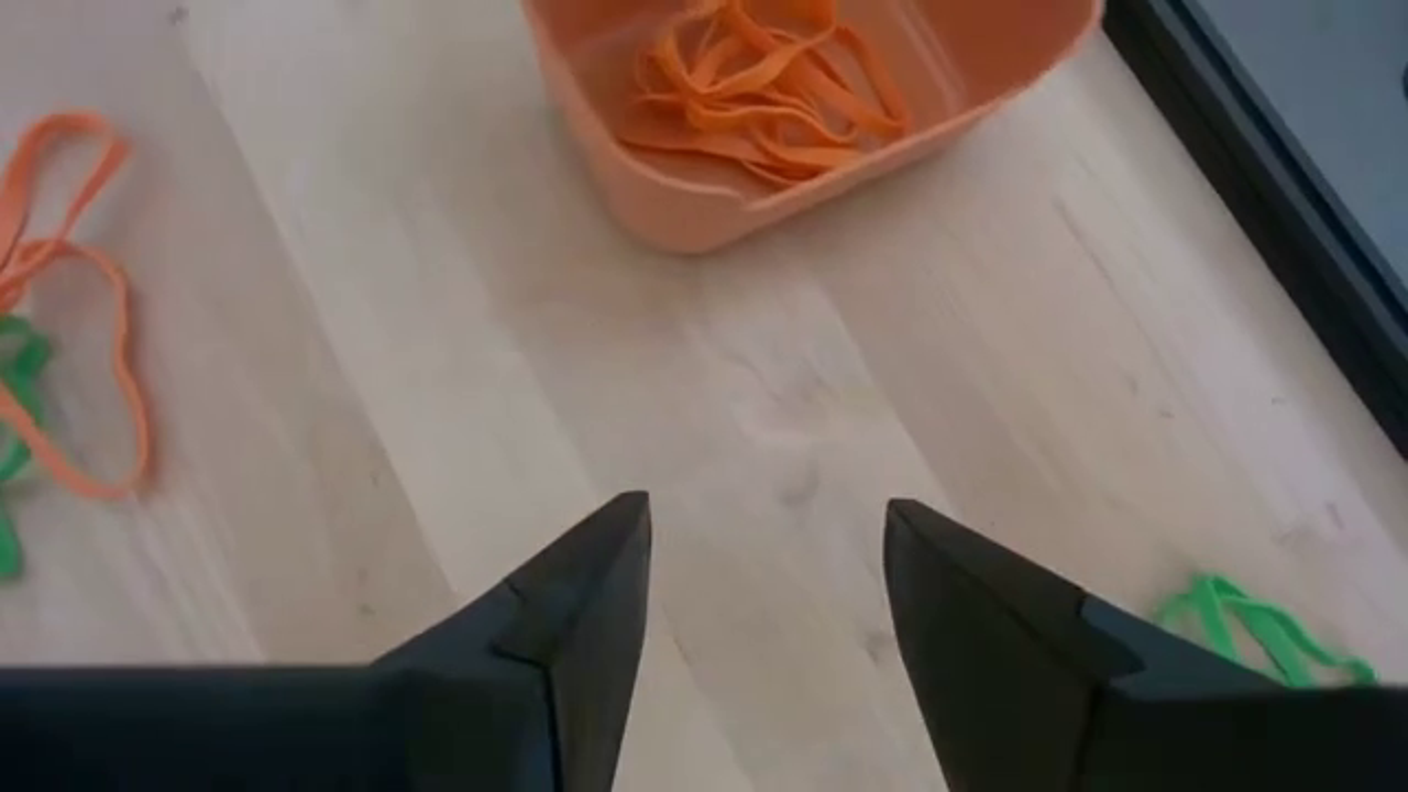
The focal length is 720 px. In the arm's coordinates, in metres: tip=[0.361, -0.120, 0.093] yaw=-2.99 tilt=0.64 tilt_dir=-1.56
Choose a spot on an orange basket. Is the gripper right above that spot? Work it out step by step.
Orange basket: at (964, 51)
Where the gripper would land: (708, 555)
Offset right in the image ~ 0.087 m
Offset up in the image ~ 0.170 m
Image right, in the arm's axes = (cos(yaw), sin(yaw)) = (cos(-2.99), sin(-2.99)) = (-0.989, -0.151)
Image up, in the arm's axes = (-sin(yaw), cos(yaw)) = (0.151, -0.989)
Move = offset right * image right + offset up * image up = 0.087 * (-0.989, -0.151) + 0.170 * (0.151, -0.989) = (-0.060, -0.181) m
Target = tip + move = (0.361, -0.120) + (-0.060, -0.181) = (0.301, -0.301) m
Distance to move = sqrt((-0.060)**2 + (-0.181)**2) = 0.191 m
Lined up (within 0.02 m)? 0.191 >= 0.02, so no
